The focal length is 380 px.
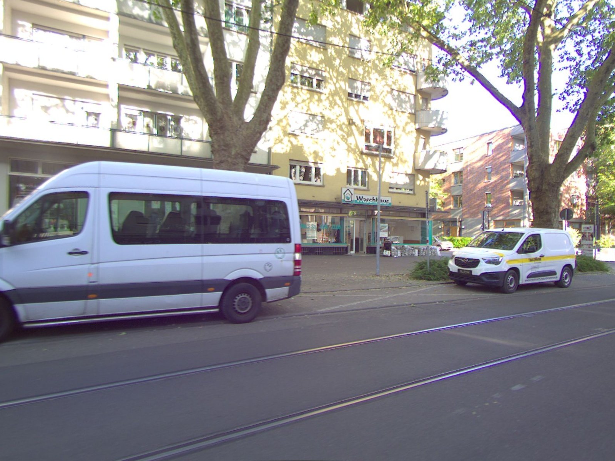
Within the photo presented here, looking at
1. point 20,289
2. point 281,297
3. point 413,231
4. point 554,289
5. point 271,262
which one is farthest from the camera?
point 413,231

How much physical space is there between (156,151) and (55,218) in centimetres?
1249

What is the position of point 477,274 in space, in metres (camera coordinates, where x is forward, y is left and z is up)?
(10.67, -4.77, -1.18)

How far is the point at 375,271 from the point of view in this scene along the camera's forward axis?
13963mm

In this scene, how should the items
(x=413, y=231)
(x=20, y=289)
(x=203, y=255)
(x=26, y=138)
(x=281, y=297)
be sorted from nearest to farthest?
1. (x=20, y=289)
2. (x=203, y=255)
3. (x=281, y=297)
4. (x=26, y=138)
5. (x=413, y=231)

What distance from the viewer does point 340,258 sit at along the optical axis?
1868 cm

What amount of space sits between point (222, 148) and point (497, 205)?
43427mm

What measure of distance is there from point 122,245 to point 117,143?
529 inches

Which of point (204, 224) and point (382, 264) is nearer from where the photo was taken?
point (204, 224)

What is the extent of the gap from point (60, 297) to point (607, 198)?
56.7 meters

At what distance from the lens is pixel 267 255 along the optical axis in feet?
22.4

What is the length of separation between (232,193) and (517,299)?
23.0 ft

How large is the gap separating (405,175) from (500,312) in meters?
20.2

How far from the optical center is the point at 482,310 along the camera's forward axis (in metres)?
7.53

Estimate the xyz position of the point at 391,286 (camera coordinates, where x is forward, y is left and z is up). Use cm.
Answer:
(1067, -235, -150)

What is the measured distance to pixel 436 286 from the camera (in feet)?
35.3

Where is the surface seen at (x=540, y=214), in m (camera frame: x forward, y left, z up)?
(15.61, -9.52, 0.61)

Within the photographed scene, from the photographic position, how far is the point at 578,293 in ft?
33.3

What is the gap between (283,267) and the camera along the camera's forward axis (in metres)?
6.97

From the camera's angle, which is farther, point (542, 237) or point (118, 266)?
point (542, 237)

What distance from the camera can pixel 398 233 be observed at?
26942mm

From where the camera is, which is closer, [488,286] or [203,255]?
[203,255]

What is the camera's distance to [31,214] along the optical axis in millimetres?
5227
